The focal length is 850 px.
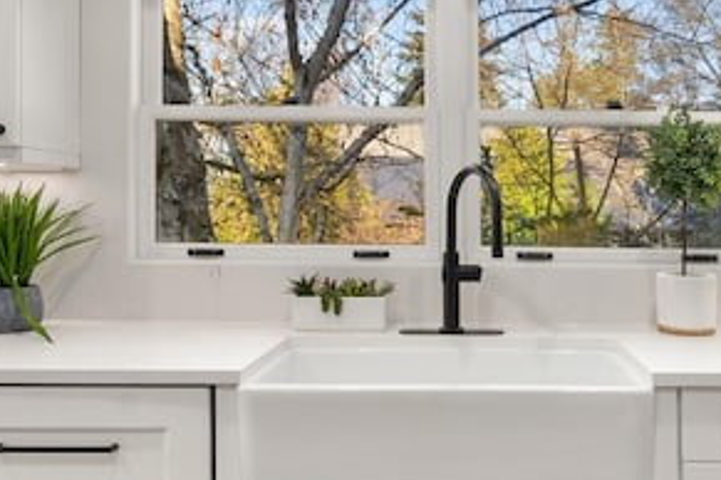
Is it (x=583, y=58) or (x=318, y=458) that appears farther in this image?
(x=583, y=58)

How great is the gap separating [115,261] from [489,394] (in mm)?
1255

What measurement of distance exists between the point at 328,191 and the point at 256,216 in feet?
0.70

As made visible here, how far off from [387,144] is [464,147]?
8.7 inches

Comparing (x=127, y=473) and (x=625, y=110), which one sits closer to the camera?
(x=127, y=473)

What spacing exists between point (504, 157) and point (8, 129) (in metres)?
1.26

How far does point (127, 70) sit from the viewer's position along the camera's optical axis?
7.96ft

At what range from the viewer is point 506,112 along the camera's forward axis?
2356mm

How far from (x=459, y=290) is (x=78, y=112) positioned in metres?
1.15

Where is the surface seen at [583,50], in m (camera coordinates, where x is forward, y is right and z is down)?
(2.36, 0.64, -0.54)

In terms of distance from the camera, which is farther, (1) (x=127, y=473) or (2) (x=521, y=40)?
(2) (x=521, y=40)

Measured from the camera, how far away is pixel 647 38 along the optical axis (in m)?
2.34

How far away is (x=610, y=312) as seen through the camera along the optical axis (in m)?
2.28

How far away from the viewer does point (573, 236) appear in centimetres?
236

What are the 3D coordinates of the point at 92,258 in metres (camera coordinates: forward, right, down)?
(2.44, -0.72, 0.05)

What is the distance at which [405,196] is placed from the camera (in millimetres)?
2414

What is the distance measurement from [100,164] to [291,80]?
1.87 feet

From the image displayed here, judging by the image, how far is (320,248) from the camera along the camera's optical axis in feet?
7.95

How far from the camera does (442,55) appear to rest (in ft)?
7.74

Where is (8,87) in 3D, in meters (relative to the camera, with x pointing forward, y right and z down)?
(2.10, -0.81, -0.36)

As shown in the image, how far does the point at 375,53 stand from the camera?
7.97 feet
